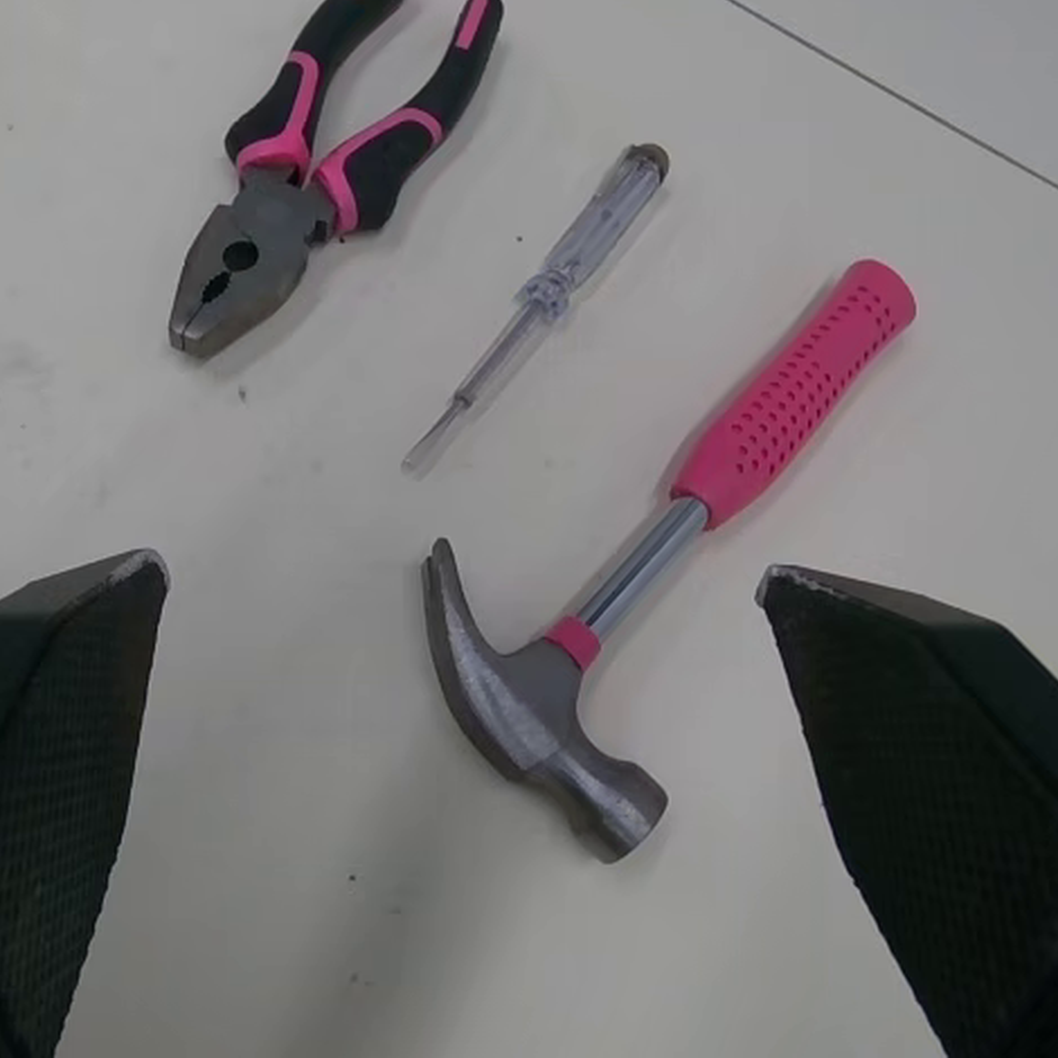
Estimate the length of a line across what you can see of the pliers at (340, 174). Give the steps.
Real size: about 4.6 cm
Opposite edges: (251, 111), (393, 211)
Apparent size = sqrt((393 - 251)^2 + (211 - 111)^2) = 174 px
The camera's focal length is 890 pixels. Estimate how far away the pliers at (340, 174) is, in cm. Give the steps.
Distance from the camera = focal length * real size / apparent size = 890 * 4.6 / 174 = 23.5 cm
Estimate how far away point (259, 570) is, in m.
0.201
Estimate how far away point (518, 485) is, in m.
0.220
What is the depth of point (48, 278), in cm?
21.8
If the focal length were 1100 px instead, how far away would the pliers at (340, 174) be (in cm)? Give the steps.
Distance from the camera = focal length * real size / apparent size = 1100 * 4.6 / 174 = 29.1 cm
